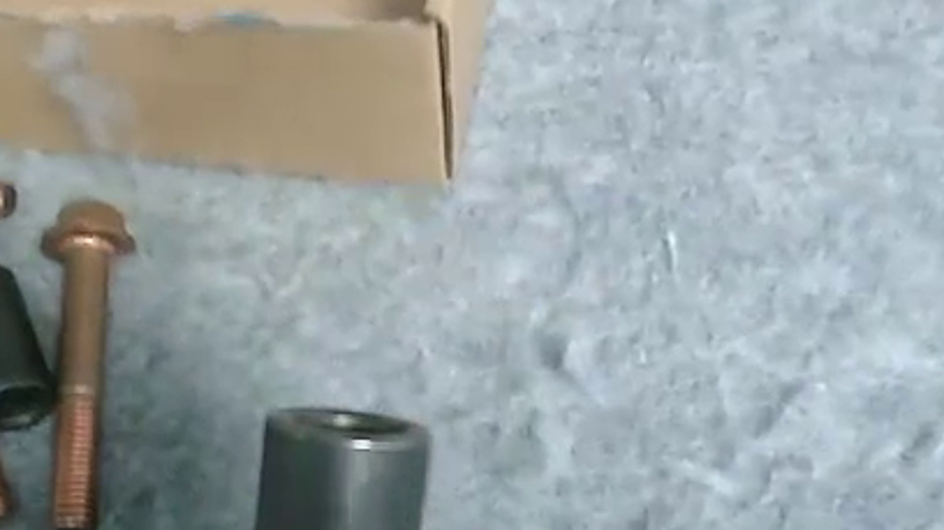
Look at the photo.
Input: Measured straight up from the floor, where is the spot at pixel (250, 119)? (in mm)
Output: roughly 21mm
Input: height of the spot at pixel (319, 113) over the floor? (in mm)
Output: roughly 23mm
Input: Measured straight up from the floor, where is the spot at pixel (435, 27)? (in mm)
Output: roughly 47mm
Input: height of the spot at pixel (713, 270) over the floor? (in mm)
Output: roughly 0mm
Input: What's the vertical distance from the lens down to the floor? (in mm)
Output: roughly 200mm
